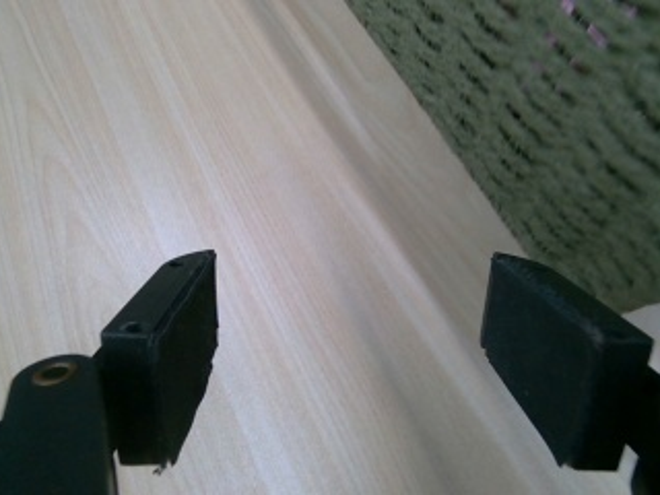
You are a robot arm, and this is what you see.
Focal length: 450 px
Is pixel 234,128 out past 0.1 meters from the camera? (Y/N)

Y

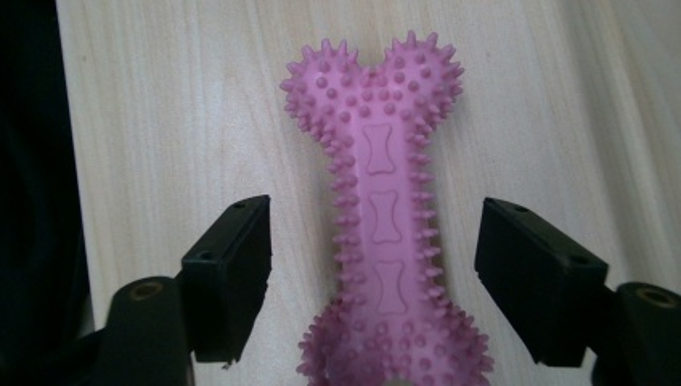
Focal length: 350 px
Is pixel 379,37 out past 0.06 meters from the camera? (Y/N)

Y

